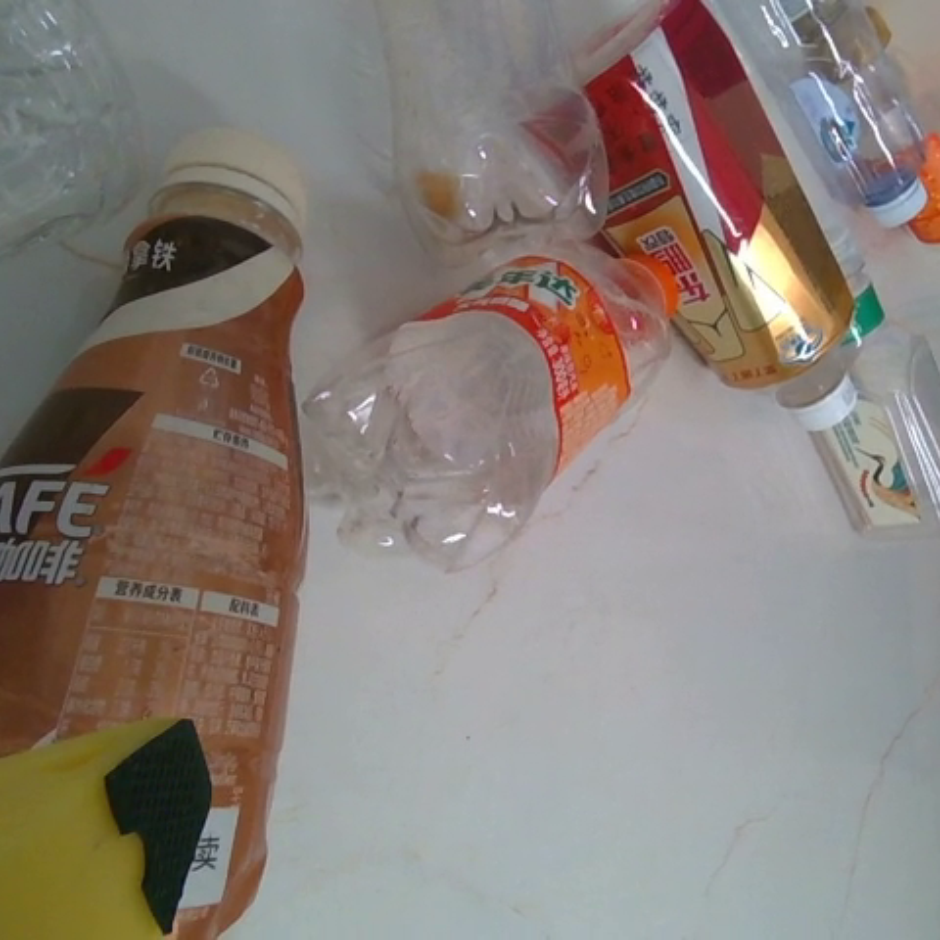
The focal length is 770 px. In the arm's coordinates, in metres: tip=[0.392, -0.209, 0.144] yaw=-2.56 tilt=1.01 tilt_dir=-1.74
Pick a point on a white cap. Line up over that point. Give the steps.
White cap: pixel (230, 157)
Spot straight below the gripper: (299, 718)
Error right in the picture ~ -0.016 m
Error up in the picture ~ 0.118 m
Picture right, in the arm's axes = (cos(yaw), sin(yaw)) = (cos(-2.56), sin(-2.56)) = (-0.836, -0.549)
Picture up, in the arm's axes = (-sin(yaw), cos(yaw)) = (0.549, -0.836)
Move = error right * picture right + error up * picture up = -0.016 * (-0.836, -0.549) + 0.118 * (0.549, -0.836) = (0.078, -0.090) m
New position = tip + move = (0.392, -0.209) + (0.078, -0.090) = (0.470, -0.299) m
Length of the move = sqrt(0.078**2 + (-0.090)**2) = 0.119 m
Lined up already (within 0.02 m)? 0.119 >= 0.02, so no
